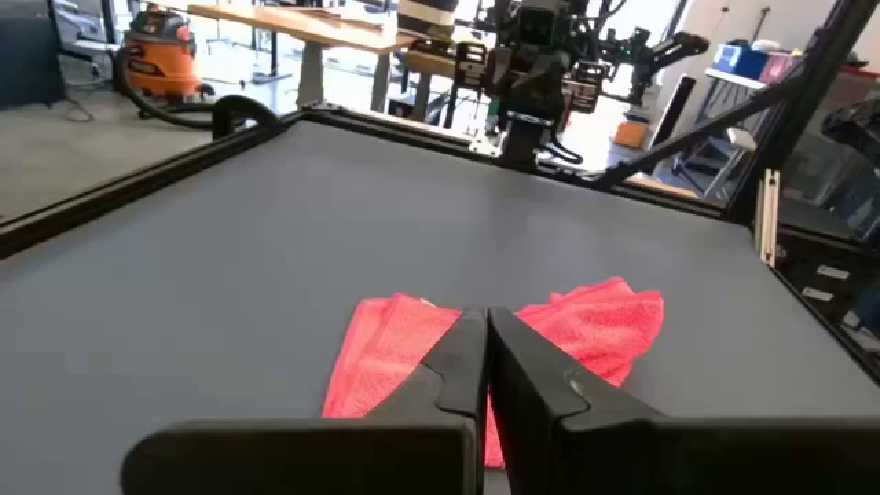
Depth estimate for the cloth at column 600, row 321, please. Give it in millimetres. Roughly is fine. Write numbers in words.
three hundred twelve millimetres

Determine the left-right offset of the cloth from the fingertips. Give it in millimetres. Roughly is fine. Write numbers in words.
ninety-nine millimetres to the right

